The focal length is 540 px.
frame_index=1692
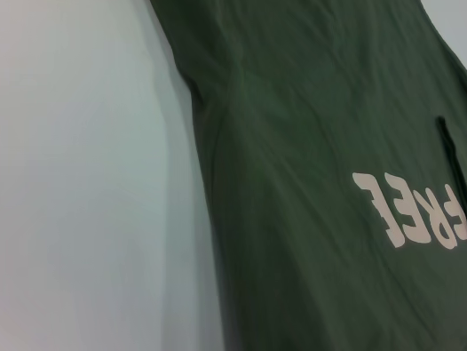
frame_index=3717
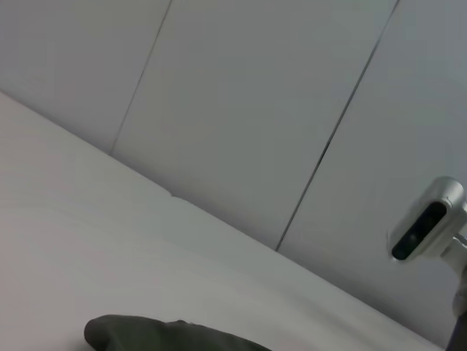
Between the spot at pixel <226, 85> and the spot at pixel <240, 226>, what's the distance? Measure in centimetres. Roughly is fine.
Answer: 27 cm.
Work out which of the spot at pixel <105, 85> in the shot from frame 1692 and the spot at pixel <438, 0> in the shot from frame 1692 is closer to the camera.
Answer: The spot at pixel <105, 85> in the shot from frame 1692.
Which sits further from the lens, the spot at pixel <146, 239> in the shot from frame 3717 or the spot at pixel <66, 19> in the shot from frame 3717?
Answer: The spot at pixel <66, 19> in the shot from frame 3717.
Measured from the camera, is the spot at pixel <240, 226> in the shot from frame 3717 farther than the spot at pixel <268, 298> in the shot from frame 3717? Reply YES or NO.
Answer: YES.
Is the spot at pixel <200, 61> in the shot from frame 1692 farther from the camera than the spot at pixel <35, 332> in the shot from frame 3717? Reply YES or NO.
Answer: NO.
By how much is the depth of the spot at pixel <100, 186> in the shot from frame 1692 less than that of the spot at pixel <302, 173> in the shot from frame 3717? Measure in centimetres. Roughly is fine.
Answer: 74 cm.
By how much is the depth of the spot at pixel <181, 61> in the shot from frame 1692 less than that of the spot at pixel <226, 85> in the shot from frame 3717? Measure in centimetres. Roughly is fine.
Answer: 71 cm.
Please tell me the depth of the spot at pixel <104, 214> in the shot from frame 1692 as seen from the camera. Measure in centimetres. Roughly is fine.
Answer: 22 cm.
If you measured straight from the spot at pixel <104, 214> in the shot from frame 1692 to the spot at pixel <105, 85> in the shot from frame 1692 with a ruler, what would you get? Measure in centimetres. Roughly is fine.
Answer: 7 cm.
